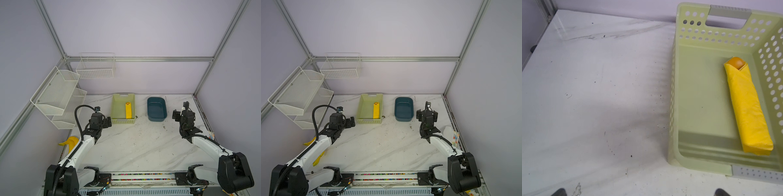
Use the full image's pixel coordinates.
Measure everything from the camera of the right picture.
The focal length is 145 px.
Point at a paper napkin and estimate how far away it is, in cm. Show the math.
Pixel: (748, 108)
Edges: (733, 57), (760, 155)
Size in pixels = sqrt((760 - 733)^2 + (155 - 57)^2) = 102 px
True size: about 18.5 cm
Distance = focal length * true size / size in pixels = 145 * 18.5 / 102 = 26.3 cm
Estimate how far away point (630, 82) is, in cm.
30.3
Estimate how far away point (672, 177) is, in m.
0.23
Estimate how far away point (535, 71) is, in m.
0.31
